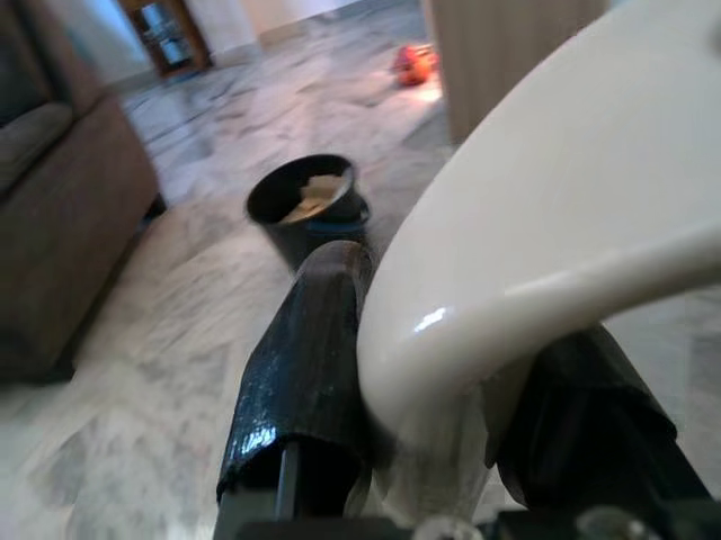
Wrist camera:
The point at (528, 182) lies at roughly 0.069 m from the camera.
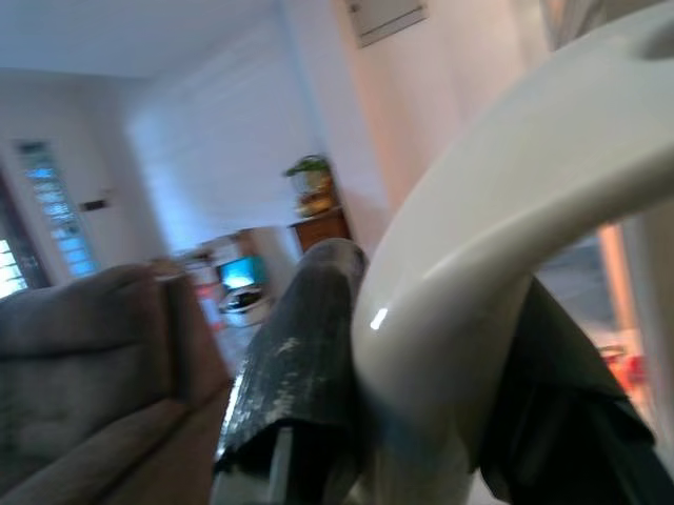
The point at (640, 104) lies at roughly 0.053 m from the camera.
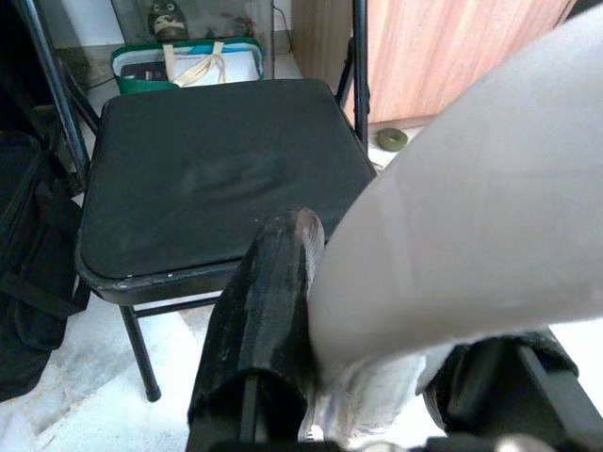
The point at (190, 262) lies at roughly 0.417 m from the camera.
